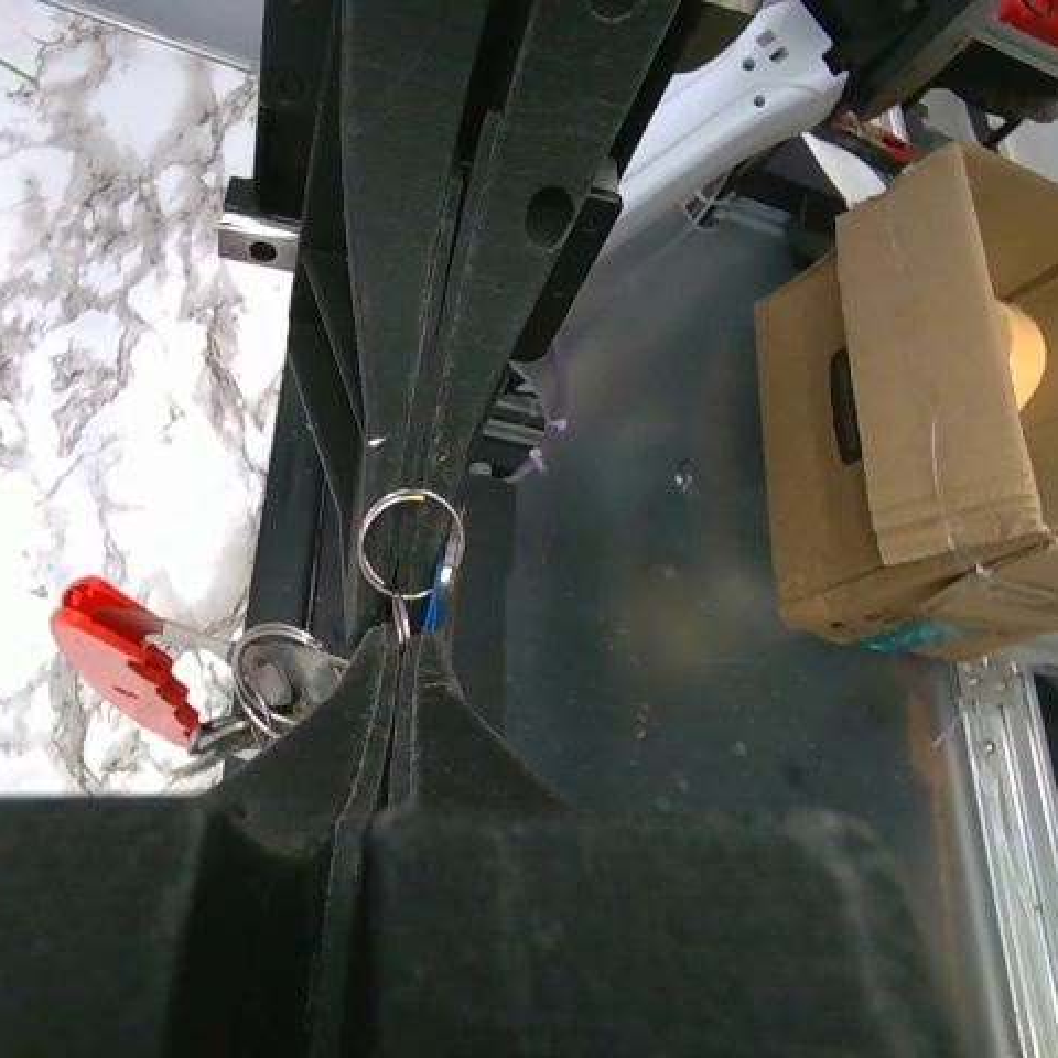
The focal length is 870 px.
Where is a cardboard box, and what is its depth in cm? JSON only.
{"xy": [953, 523], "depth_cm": 47.6}
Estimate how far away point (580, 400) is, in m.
0.631
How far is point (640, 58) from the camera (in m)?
0.128
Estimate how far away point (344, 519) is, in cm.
17.0
